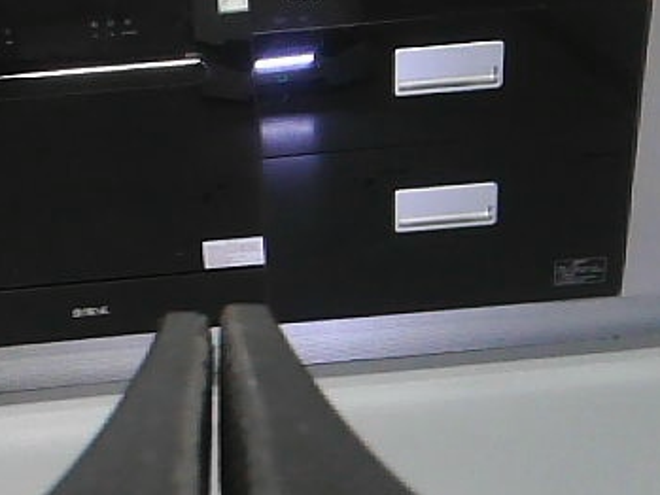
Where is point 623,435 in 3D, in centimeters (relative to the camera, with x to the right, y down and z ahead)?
(45.2, 28.9, 159.1)

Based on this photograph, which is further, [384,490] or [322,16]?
[322,16]

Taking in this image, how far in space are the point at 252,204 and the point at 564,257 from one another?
52.4 centimetres

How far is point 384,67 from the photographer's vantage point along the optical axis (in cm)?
138.9

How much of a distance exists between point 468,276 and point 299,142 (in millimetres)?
413

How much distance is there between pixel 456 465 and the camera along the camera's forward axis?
1.535 metres

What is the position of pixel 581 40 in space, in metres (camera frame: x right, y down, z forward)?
(0.369, -0.307, 1.415)

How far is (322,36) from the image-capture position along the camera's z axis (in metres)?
1.349

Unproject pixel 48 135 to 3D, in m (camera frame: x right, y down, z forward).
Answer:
(-0.420, -0.165, 1.348)

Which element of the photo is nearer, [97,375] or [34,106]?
[34,106]

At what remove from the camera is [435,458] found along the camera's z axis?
1548mm

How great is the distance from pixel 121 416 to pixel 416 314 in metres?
1.545

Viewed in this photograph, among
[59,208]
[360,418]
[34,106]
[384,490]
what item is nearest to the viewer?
[384,490]

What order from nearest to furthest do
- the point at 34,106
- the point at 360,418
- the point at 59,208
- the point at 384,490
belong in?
1. the point at 384,490
2. the point at 34,106
3. the point at 59,208
4. the point at 360,418

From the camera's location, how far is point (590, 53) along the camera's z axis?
1.429 meters

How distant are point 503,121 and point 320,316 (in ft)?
1.439

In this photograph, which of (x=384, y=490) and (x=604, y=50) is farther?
(x=604, y=50)

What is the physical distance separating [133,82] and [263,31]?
205 mm

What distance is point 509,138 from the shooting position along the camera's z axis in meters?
1.481

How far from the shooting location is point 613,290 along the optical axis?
1701 millimetres

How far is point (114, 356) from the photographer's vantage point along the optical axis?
157.1 centimetres

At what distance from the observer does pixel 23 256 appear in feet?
4.729

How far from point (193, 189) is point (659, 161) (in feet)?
2.386
